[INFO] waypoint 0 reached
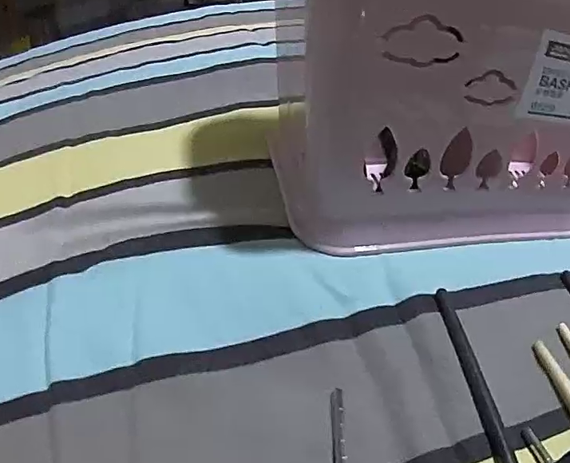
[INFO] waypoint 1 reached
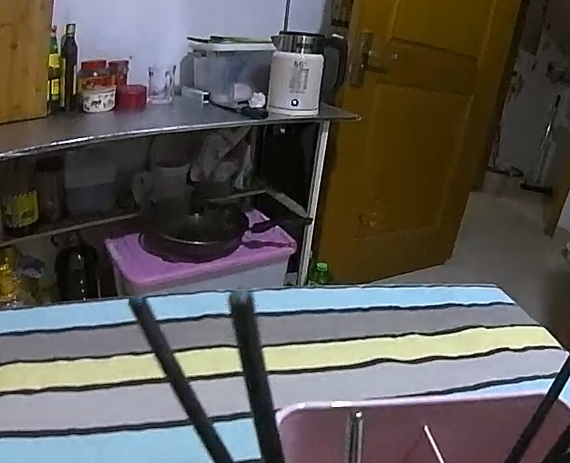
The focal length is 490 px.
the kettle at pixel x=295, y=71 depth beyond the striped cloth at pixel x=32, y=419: 95.4 centimetres
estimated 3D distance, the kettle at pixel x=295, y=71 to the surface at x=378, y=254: 90.5 centimetres
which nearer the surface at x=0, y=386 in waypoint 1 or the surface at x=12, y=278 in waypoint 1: the surface at x=0, y=386 in waypoint 1
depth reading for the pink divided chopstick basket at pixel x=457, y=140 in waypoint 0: 15.7 centimetres
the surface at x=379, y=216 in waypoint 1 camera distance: 182.9 centimetres
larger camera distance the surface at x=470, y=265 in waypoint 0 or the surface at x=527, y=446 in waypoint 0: the surface at x=470, y=265 in waypoint 0
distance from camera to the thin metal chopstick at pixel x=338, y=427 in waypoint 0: 12.4 centimetres
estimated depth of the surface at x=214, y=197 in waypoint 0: 20.1 centimetres
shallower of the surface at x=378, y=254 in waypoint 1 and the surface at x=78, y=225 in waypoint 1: the surface at x=78, y=225 in waypoint 1
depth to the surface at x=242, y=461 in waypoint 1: 30.3 centimetres
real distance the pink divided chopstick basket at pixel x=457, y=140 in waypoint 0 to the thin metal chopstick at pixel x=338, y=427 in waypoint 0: 10.0 centimetres
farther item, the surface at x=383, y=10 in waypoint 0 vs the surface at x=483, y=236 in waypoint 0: the surface at x=483, y=236 in waypoint 0
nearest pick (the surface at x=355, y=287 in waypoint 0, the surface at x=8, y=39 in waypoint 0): the surface at x=355, y=287 in waypoint 0
